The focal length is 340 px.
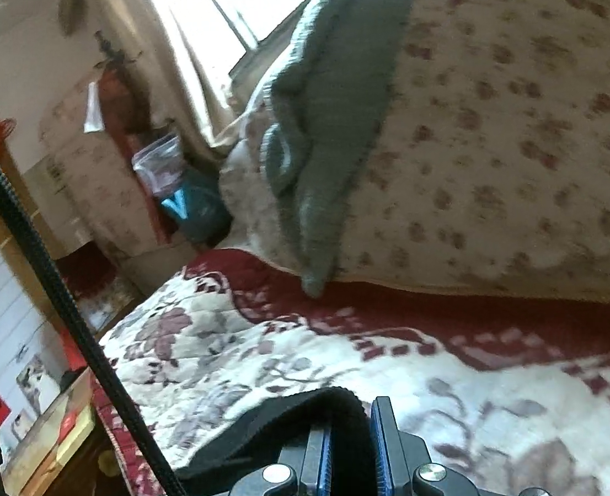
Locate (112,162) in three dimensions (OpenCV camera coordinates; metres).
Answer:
(-0.964, -0.475, 1.489)

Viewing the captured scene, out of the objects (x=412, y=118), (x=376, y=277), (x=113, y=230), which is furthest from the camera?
(x=113, y=230)

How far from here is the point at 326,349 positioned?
432mm

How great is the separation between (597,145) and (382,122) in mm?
326

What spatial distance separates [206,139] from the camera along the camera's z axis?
106.8cm

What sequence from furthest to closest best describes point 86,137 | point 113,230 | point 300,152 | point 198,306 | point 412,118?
point 113,230 → point 86,137 → point 198,306 → point 300,152 → point 412,118

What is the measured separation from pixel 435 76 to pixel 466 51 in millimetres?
63

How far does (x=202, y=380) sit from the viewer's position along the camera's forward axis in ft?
1.738

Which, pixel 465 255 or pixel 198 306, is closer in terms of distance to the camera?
pixel 465 255

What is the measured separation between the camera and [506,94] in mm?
348

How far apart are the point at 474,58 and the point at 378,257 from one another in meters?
0.342

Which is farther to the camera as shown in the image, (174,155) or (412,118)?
(174,155)

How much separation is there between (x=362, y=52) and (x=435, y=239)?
13.09 inches

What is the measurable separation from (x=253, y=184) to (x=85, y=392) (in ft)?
2.985

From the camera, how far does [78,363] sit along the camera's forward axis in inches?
55.41

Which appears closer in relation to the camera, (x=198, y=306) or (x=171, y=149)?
(x=198, y=306)

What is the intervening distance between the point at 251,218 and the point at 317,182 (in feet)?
1.171

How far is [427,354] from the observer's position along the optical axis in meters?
0.327

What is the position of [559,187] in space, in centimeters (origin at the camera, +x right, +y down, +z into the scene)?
(27.1, -8.3, 29.4)

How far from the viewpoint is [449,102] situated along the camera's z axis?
415 mm

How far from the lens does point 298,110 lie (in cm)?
61.3

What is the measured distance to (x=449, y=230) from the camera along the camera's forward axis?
1.367 feet

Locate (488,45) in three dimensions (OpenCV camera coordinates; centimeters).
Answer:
(22.1, -28.3, 34.4)
